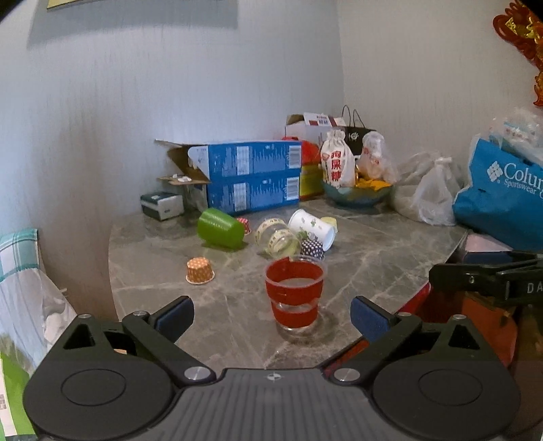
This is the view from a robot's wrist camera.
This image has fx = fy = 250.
Q: To guide a person at the camera from the white paper cup near (x=312, y=229) to the green cup near (x=221, y=229), do I say go right or left?
A: Left
Q: Once the image is turned upside down by a half-turn rotation, is the white paper cup near (x=312, y=229) on the right or left of the green cup near (x=221, y=229)?
A: Left
